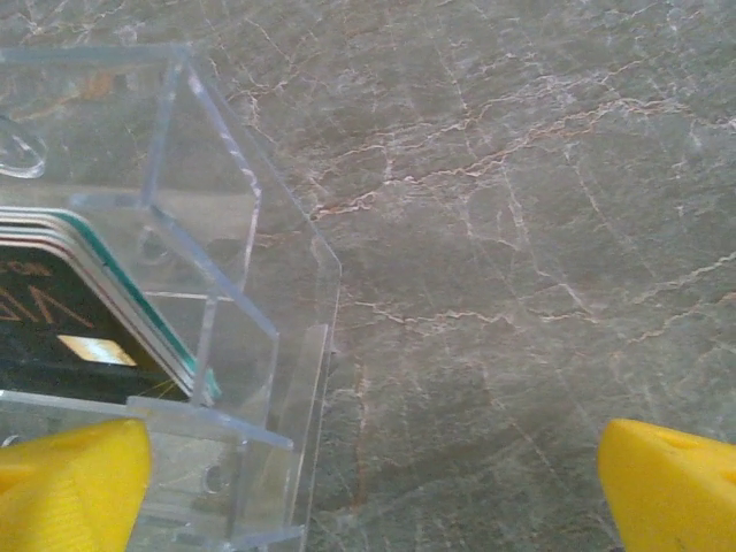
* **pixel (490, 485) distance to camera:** 12.6 cm
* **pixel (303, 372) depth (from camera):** 14.3 cm
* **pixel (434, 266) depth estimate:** 14.7 cm
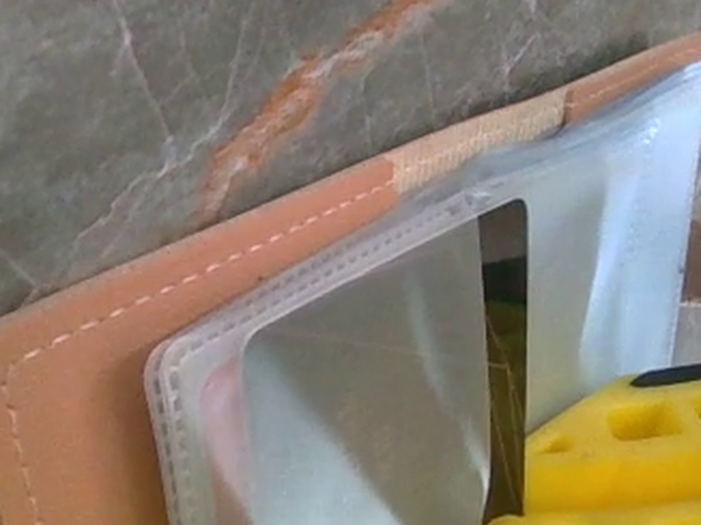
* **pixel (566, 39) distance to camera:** 14.2 cm
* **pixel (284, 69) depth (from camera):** 9.1 cm
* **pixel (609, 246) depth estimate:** 14.5 cm
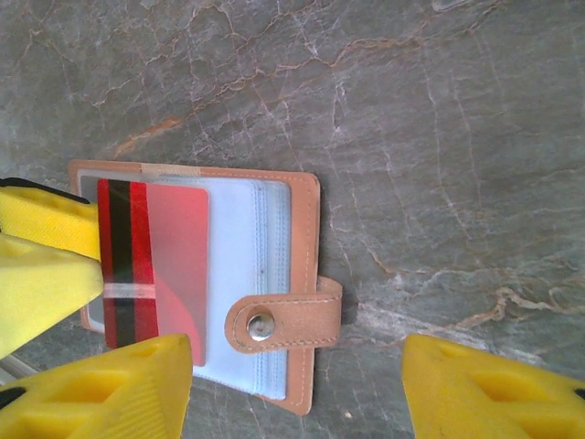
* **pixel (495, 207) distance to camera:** 11.2 cm
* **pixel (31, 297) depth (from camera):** 11.9 cm
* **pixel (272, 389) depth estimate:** 15.6 cm
